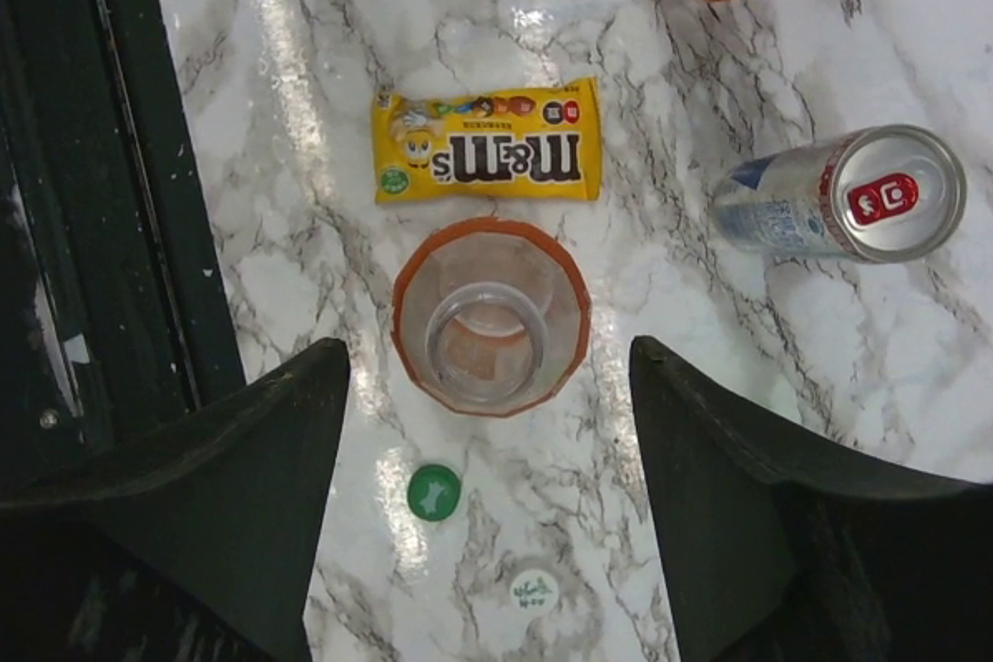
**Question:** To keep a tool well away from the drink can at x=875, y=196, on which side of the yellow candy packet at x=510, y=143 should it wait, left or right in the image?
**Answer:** left

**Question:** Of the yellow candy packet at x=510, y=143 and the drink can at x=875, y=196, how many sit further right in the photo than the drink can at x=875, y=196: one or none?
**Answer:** none

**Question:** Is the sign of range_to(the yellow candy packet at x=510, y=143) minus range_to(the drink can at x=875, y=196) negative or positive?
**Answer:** positive

